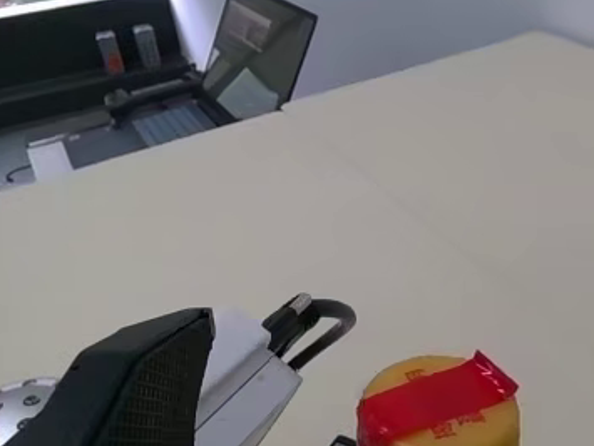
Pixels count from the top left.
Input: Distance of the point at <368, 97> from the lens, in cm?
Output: 83.1 centimetres or so.
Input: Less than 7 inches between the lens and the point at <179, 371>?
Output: yes
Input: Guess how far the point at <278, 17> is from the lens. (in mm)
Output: It's roughly 1069 millimetres from the lens.
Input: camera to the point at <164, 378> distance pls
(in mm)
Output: About 84 millimetres from the camera.
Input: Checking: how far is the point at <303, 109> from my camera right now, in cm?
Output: 83.3 centimetres from the camera.
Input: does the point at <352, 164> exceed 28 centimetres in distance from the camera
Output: yes
